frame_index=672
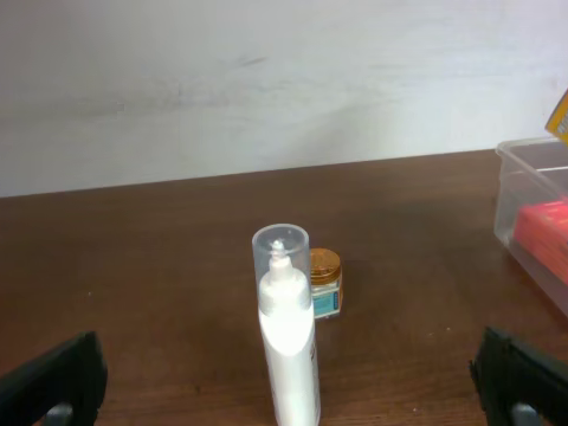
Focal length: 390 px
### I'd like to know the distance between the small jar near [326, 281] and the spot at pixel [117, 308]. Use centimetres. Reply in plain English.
The Euclidean distance from the small jar near [326, 281] to the spot at pixel [117, 308] measures 21.0 centimeters.

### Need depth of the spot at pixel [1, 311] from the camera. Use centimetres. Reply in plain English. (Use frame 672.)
The distance from the camera to the spot at pixel [1, 311] comes out to 38.9 centimeters.

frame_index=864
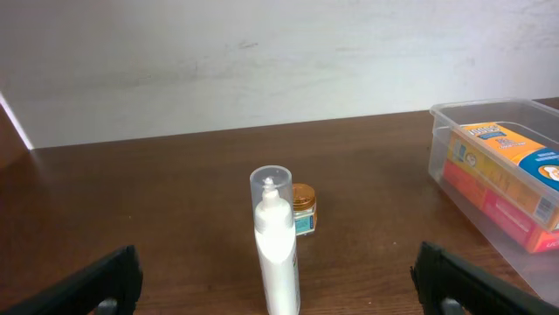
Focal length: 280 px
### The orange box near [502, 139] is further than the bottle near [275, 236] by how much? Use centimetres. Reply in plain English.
The additional distance from the camera to the orange box near [502, 139], beyond the bottle near [275, 236], is 12.5 centimeters.

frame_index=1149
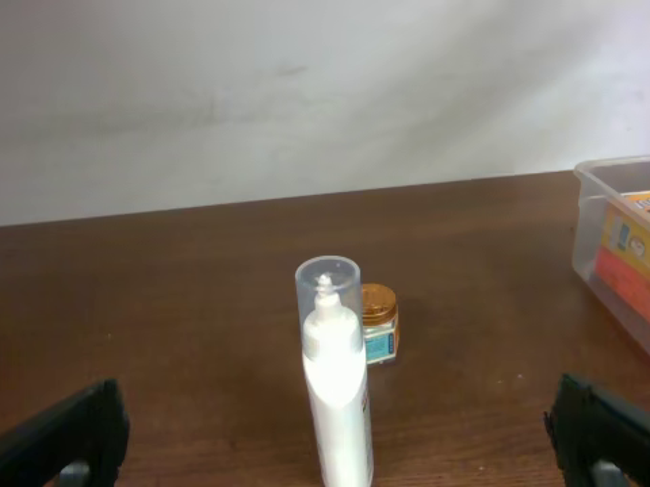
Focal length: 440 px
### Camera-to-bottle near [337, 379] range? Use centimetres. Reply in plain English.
The bottle near [337, 379] has a depth from the camera of 19.4 centimeters.

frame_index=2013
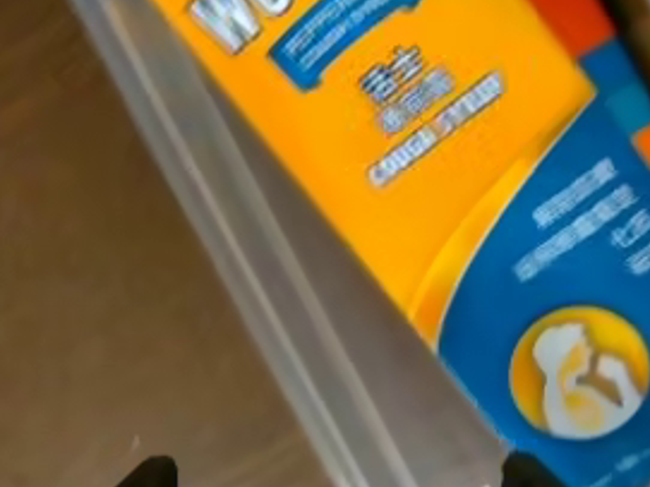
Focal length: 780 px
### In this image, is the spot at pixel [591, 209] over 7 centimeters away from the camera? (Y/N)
Y

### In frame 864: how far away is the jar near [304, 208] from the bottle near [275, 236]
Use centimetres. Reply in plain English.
In the real scene, the bottle near [275, 236] and the jar near [304, 208] are separated by 12.2 centimeters, point to point.

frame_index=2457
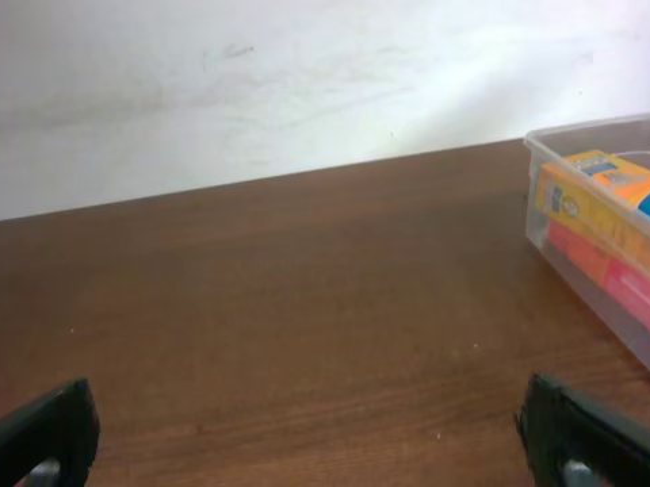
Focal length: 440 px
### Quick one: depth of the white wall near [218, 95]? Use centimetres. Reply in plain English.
From the lens, the white wall near [218, 95] is about 55.4 centimeters away.

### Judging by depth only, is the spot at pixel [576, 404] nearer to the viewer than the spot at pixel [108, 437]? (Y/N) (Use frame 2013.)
Y

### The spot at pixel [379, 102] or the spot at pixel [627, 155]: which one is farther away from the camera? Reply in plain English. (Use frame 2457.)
Looking at the spot at pixel [379, 102] and the spot at pixel [627, 155], the one further back is the spot at pixel [379, 102].

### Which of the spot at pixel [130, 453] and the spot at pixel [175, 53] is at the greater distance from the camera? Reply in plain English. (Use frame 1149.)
From the camera's viewpoint, the farther of the spot at pixel [130, 453] and the spot at pixel [175, 53] is the spot at pixel [175, 53].

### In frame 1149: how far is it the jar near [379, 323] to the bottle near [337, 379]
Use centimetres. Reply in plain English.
The jar near [379, 323] and the bottle near [337, 379] are 12.1 centimeters apart.

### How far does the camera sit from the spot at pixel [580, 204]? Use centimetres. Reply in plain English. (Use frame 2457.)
The spot at pixel [580, 204] appears at a camera distance of 33.3 centimeters.

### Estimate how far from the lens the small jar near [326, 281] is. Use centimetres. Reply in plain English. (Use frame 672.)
Along the camera's viewing axis, the small jar near [326, 281] is 31.0 centimeters out.

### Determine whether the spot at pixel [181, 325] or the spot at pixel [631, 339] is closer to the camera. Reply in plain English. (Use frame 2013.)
Of the spot at pixel [181, 325] and the spot at pixel [631, 339], the shallower in depth is the spot at pixel [631, 339].

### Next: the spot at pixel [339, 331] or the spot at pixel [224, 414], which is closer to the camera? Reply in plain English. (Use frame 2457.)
From the camera's viewpoint, the closer of the spot at pixel [339, 331] and the spot at pixel [224, 414] is the spot at pixel [224, 414].

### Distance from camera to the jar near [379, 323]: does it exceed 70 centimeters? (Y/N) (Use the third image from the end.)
N

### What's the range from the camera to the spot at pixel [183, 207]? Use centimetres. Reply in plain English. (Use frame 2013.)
The z-distance from the camera to the spot at pixel [183, 207] is 24.4 centimeters.

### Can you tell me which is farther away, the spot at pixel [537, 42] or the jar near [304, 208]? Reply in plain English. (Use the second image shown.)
Between the spot at pixel [537, 42] and the jar near [304, 208], the greater distance from the camera belongs to the spot at pixel [537, 42].

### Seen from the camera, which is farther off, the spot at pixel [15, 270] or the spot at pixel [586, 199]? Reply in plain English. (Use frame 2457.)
Comparing the spot at pixel [15, 270] with the spot at pixel [586, 199], the object at greater depth is the spot at pixel [15, 270].

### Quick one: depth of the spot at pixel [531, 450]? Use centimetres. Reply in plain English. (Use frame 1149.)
The spot at pixel [531, 450] is at a depth of 25.8 centimeters.

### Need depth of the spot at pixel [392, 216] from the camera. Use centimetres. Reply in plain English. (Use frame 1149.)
The estimated depth of the spot at pixel [392, 216] from the camera is 54.7 centimeters.

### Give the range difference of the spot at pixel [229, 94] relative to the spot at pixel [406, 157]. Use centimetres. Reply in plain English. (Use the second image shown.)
The difference in camera distance, the spot at pixel [229, 94] minus the spot at pixel [406, 157], is 13.0 centimeters.

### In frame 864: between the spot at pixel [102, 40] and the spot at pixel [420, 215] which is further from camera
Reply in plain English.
Of the spot at pixel [102, 40] and the spot at pixel [420, 215], the one with the larger depth is the spot at pixel [102, 40].

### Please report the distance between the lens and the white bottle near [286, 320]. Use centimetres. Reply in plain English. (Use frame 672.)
Along the camera's viewing axis, the white bottle near [286, 320] is 19.3 centimeters out.

